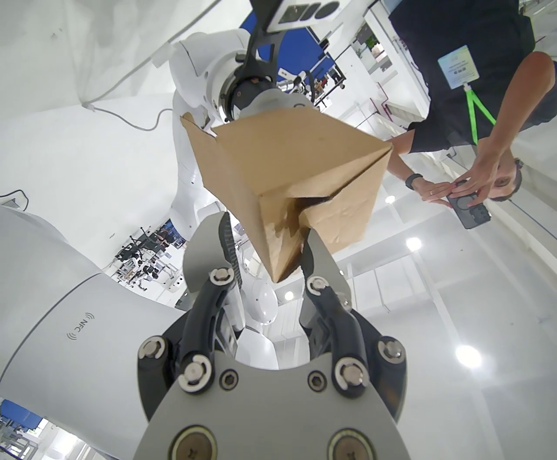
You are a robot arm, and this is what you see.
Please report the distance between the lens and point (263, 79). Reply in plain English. Approximately 0.206 meters.
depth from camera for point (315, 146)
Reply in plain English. The depth is 0.122 meters.
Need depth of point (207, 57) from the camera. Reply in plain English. Depth: 0.222 meters.
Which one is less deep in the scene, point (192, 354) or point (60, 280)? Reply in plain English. Closer: point (192, 354)
